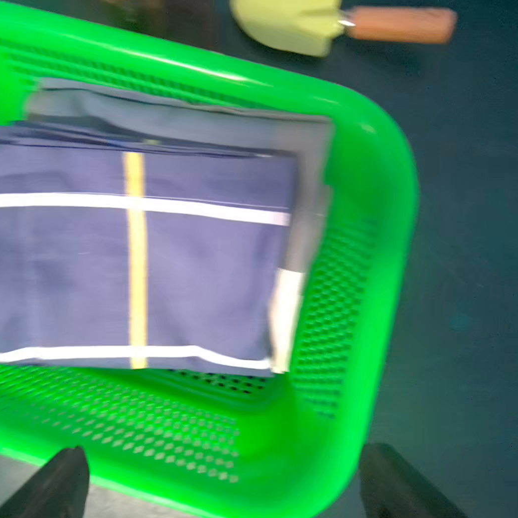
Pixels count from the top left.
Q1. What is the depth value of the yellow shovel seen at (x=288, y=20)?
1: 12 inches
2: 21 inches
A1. 1

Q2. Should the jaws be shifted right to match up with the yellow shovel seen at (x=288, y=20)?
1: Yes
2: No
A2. 1

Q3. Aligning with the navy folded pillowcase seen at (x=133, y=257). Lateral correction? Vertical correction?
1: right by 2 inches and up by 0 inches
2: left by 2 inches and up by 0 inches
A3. 2

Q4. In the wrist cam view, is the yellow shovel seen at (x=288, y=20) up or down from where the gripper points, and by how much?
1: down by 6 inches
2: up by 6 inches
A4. 2

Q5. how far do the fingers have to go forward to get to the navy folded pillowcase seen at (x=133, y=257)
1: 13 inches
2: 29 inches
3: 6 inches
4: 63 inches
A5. 3

